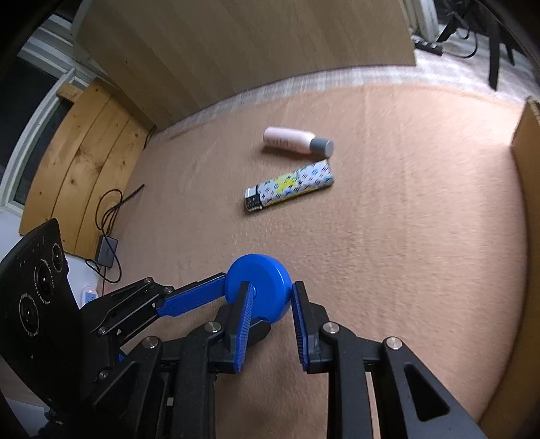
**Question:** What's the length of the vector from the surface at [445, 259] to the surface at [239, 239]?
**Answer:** 7 inches

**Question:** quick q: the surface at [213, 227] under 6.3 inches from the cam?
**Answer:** No

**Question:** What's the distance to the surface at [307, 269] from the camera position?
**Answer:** 6 inches

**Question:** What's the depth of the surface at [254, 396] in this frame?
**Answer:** 5 inches

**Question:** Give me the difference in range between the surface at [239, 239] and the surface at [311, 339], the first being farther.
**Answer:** 5 inches

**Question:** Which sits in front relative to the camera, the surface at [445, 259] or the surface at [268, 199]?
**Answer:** The surface at [445, 259]

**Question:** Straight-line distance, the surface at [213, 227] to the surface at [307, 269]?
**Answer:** 5 inches

